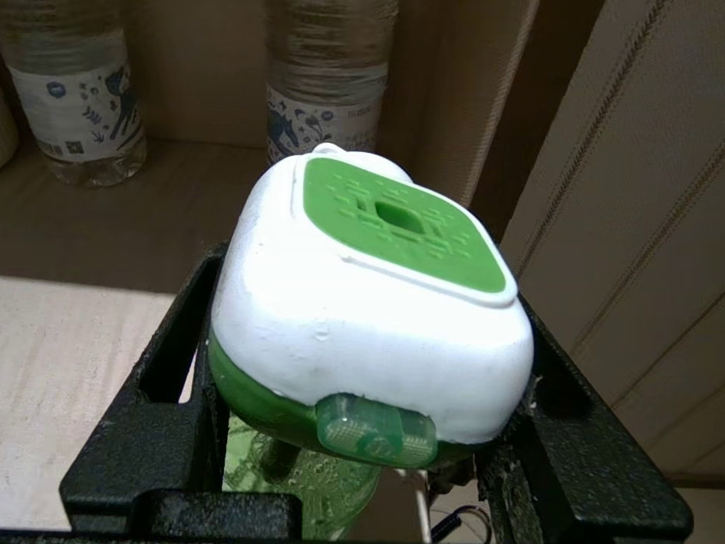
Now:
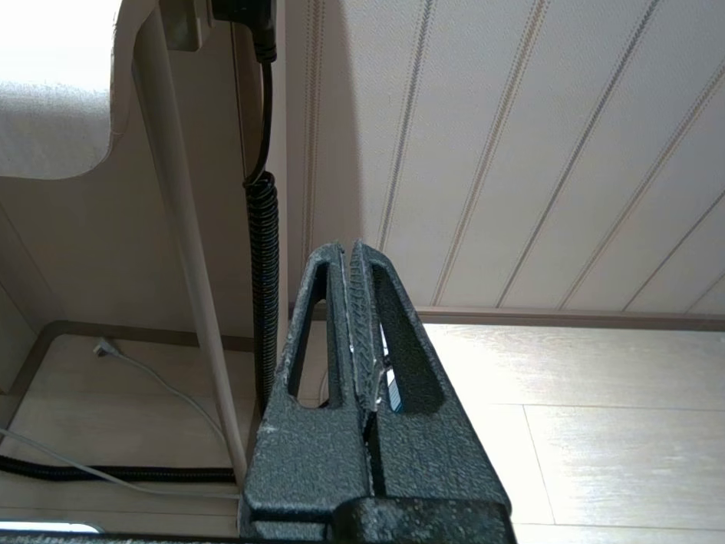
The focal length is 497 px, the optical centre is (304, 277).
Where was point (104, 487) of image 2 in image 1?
out of view
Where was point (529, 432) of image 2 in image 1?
out of view
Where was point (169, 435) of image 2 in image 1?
out of view
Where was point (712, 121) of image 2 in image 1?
out of view
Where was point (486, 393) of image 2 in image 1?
out of view
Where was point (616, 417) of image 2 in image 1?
out of view
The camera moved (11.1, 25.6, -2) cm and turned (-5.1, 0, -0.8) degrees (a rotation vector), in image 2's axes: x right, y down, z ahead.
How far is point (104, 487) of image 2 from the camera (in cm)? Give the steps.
Match in image 1: out of view, so can't triangulate
Estimated depth ≈ 75.7 cm
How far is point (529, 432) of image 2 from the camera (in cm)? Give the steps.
Match in image 1: out of view, so can't triangulate
Estimated depth ≈ 83.1 cm
